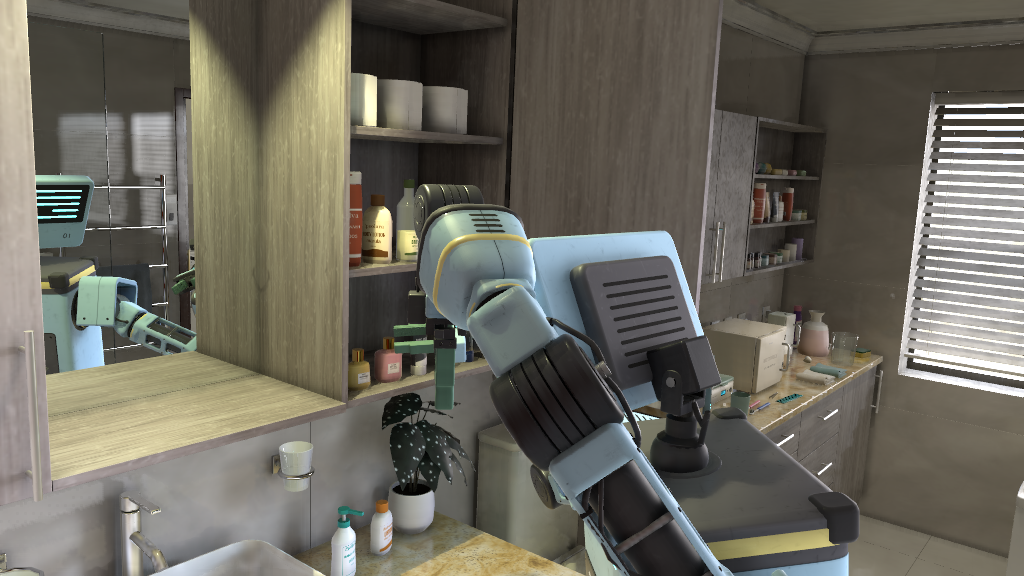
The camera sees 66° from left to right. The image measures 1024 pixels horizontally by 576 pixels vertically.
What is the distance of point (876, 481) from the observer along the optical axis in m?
4.048

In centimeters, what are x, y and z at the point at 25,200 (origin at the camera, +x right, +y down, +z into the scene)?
(-65.8, -11.8, 106.2)

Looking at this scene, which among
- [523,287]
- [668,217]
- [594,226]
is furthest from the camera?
[594,226]

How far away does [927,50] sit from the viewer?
3715mm

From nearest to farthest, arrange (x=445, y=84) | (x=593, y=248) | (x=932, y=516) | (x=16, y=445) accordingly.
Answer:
1. (x=593, y=248)
2. (x=16, y=445)
3. (x=445, y=84)
4. (x=932, y=516)

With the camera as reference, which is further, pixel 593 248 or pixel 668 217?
pixel 668 217

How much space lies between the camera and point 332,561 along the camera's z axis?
5.857 feet

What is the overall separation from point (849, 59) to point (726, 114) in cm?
131.7

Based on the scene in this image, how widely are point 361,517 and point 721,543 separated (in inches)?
56.85

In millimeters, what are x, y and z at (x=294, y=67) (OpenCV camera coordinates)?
(-432, -437, 1557)

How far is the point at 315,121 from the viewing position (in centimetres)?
153.1

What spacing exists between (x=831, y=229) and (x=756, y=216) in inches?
29.25

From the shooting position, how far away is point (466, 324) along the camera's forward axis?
78.9cm

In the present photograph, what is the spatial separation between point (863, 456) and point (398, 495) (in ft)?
9.581

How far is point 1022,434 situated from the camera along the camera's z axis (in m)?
3.619

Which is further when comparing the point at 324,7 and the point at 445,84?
the point at 445,84

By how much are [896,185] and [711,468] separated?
3.432 meters

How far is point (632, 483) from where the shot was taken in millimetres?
695

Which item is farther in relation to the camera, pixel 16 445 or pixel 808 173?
pixel 808 173

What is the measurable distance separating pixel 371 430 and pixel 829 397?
2.223 meters

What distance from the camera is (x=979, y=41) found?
3564 mm

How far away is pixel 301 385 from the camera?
5.392 ft

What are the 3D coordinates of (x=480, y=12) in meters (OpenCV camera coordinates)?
(-0.070, -0.611, 1.742)
